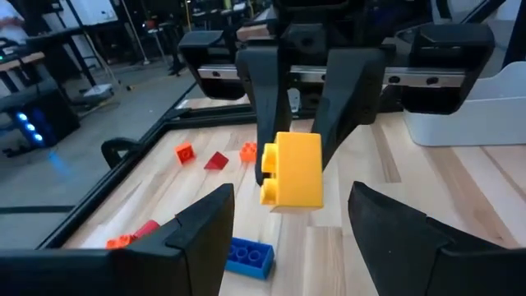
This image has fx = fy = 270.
Which way should you move, and how far in each direction, so you point directly at the yellow brick? Give it in centimeters.
Answer: right 0.2cm; up 1.0cm
